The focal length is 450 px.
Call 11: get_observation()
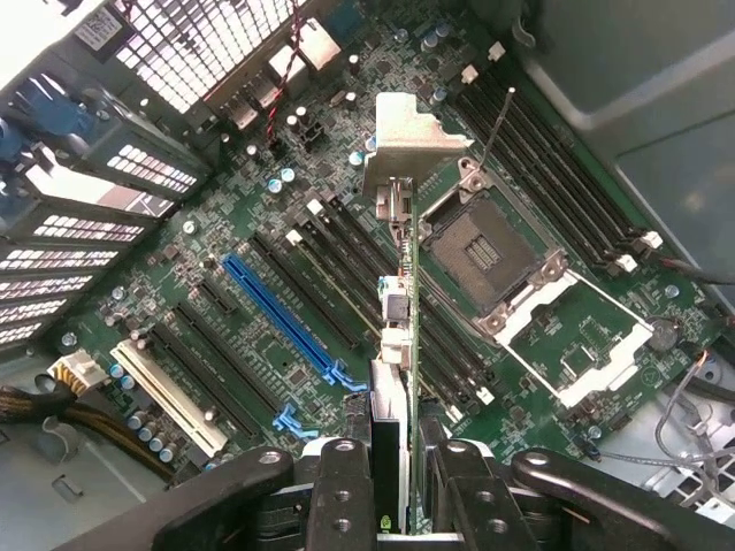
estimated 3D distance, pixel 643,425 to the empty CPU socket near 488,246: 15.9 cm
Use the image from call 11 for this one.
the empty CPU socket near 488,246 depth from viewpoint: 27.6 cm
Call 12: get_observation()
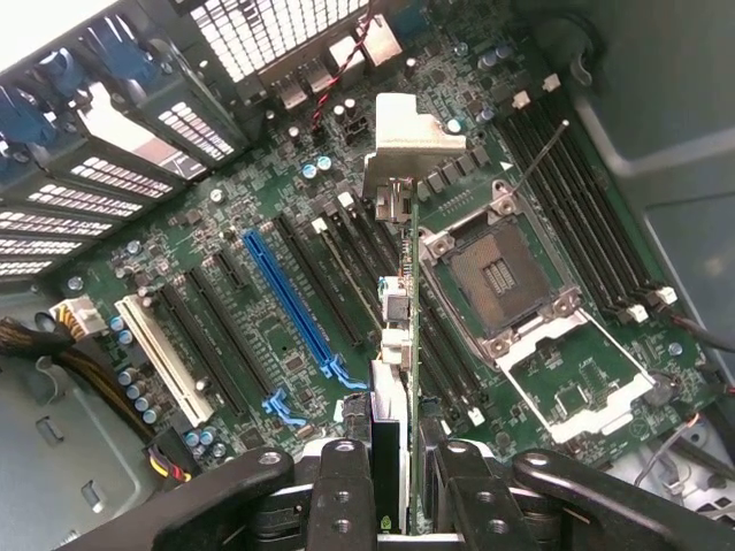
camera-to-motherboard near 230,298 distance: 27.3 cm
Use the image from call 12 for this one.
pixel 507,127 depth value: 27.3 cm
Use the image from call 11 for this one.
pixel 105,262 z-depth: 25.6 cm
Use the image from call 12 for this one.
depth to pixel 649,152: 24.4 cm
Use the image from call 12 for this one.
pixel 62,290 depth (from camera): 27.0 cm
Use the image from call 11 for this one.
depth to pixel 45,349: 27.0 cm
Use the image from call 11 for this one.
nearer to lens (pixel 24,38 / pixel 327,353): pixel 24,38
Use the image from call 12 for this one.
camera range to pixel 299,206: 27.2 cm
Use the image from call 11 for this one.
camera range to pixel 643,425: 29.4 cm
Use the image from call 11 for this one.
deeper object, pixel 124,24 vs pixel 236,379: pixel 236,379
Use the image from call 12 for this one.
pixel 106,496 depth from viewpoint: 22.5 cm
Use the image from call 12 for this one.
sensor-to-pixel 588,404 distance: 28.5 cm
